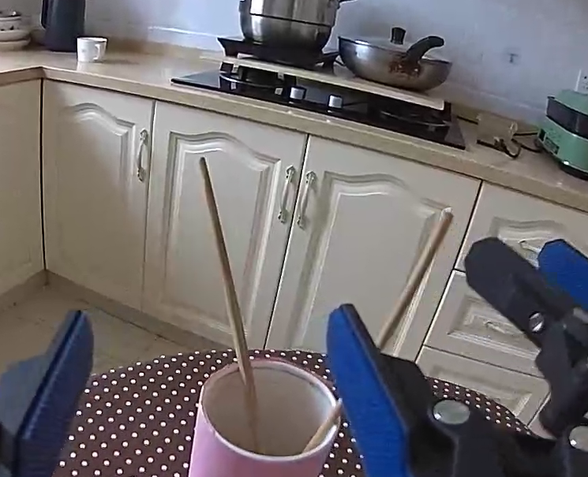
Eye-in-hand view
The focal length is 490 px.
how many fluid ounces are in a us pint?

there are 16 us fluid ounces in a us pint.

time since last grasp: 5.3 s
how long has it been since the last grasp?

5.3 seconds

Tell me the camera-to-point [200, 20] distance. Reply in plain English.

Roughly 1572 mm from the viewpoint.

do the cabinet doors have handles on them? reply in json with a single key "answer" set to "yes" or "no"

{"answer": "yes"}

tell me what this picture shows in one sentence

a pink cup with two thin wooden sticks in it sits on a polka dot surface in a kitchen, with blue and black gripper parts in the foreground.

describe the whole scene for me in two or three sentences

it's a kitchen with cream cabinets and a counter holding a black stove, a metal pot and a lidded pan. in front there's a dark brown surface with white dots, and a pink cup on it with two wooden sticks leaning inside. blue and black gripper fingers reach in from the bottom and right side.

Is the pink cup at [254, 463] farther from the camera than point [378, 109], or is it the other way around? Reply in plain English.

The more distant is point [378, 109].

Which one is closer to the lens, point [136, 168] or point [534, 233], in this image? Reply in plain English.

Going with point [534, 233].

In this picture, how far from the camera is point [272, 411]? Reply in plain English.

Depth: 309 mm.

